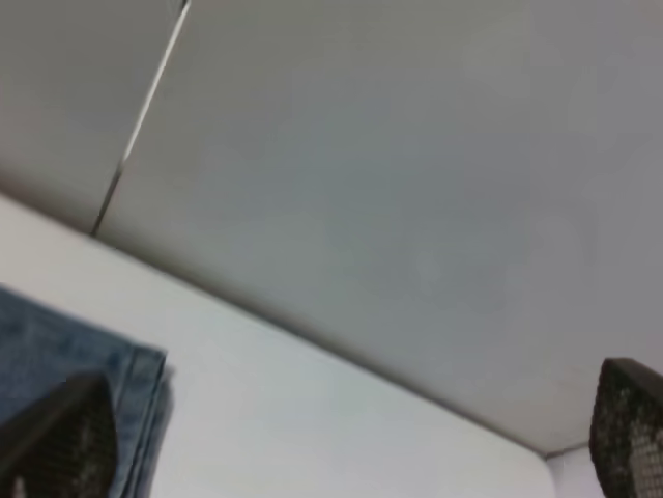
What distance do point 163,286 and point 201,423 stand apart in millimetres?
95

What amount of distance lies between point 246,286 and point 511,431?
0.257m

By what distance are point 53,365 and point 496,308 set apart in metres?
0.271

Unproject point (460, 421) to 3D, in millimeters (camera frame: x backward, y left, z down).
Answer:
(-508, -101, 138)

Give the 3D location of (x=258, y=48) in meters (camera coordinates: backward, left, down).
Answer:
(-0.292, 0.035, -0.093)

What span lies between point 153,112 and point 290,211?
9.4 cm

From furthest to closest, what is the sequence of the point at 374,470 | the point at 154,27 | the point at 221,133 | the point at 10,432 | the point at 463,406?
1. the point at 463,406
2. the point at 374,470
3. the point at 221,133
4. the point at 154,27
5. the point at 10,432

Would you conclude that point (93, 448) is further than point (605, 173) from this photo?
No

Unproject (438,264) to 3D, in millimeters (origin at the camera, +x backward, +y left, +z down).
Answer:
(-386, -64, 9)

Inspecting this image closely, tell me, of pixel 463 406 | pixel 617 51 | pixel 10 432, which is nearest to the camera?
pixel 10 432

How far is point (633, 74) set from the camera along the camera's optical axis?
0.265 meters

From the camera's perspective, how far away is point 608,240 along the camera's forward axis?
343 millimetres

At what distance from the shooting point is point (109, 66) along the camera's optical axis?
1.048ft

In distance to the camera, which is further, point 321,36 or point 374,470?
point 374,470

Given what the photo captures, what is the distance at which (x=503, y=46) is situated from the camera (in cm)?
26.6

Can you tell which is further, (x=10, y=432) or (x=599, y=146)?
(x=599, y=146)

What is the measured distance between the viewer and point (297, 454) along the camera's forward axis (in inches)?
16.65

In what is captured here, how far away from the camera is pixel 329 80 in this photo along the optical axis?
297mm

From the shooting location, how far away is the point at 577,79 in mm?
272

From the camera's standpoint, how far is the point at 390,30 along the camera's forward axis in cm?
27.1

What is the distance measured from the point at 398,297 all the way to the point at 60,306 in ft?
0.694

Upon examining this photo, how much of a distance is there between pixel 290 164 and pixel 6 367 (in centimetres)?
19.2

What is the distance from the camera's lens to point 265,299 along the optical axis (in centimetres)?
45.6
